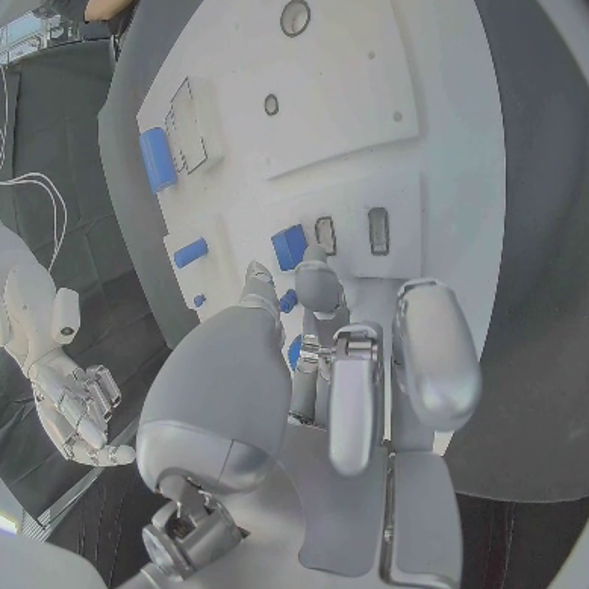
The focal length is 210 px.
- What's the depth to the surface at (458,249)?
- 0.100 m
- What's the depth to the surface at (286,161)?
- 0.132 m
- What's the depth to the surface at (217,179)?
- 0.181 m
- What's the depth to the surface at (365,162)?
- 0.111 m
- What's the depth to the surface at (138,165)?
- 0.276 m
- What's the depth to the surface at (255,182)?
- 0.160 m
